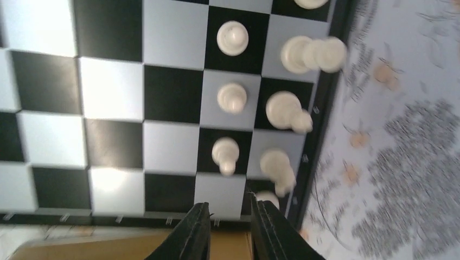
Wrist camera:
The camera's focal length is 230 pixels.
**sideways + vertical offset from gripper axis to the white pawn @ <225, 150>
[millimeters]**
6 left, 4 up

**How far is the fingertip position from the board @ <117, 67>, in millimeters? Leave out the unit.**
95

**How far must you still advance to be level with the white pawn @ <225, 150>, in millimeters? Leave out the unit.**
47

